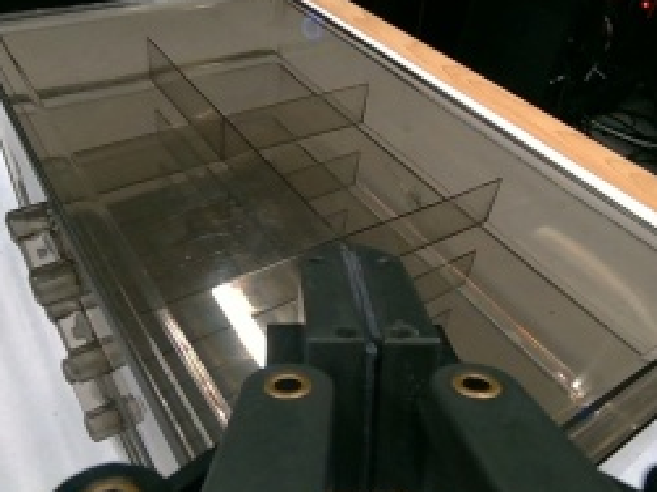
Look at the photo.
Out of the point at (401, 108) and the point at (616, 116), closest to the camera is the point at (401, 108).
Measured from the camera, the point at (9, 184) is 29.4 cm away.
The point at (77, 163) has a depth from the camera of 14.5 cm.
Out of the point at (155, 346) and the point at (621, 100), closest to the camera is the point at (155, 346).
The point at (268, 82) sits 27.6 cm from the camera.
